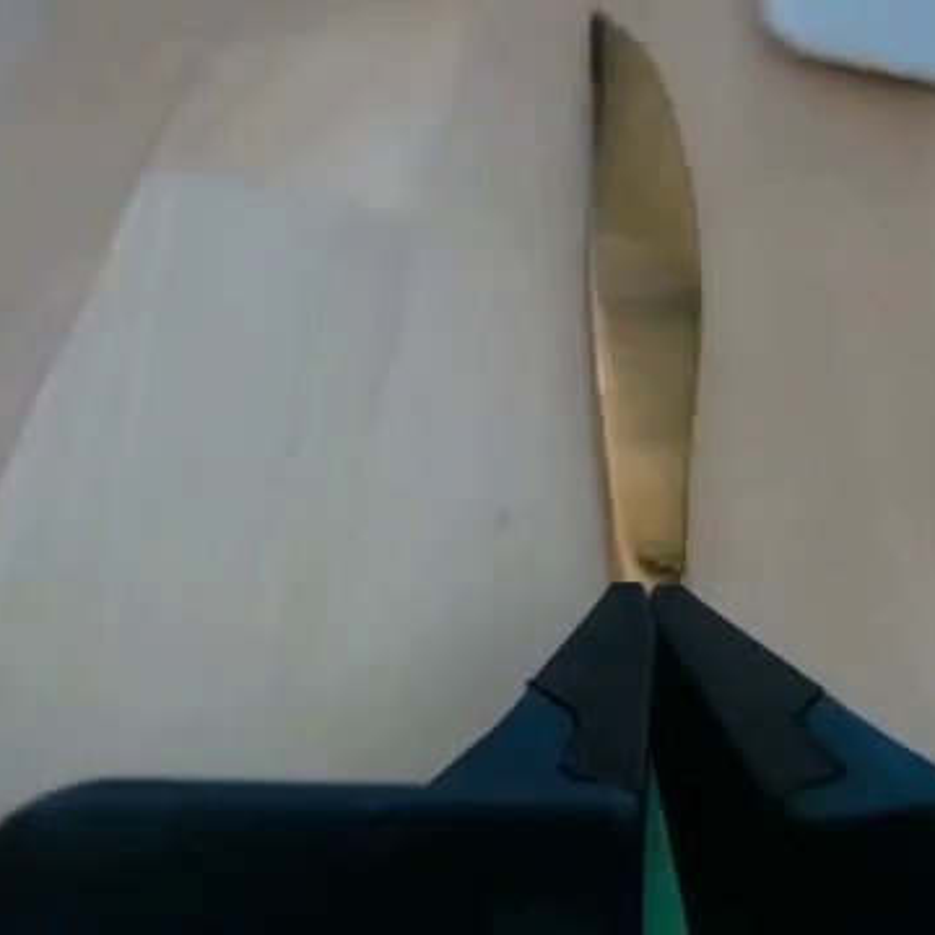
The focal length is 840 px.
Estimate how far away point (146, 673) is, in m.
0.108
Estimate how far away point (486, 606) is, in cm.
11.8
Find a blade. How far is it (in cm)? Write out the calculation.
Pixel: (648, 263)
Endpoints: (593, 299), (699, 299)
Size in pixels = 699 − 593 = 106 px
Physical size ≈ 1.8 cm
Depth = focal length × physical size ÷ size in pixels = 840 × 1.8 ÷ 106 = 14.3 cm
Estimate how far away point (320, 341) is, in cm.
13.3
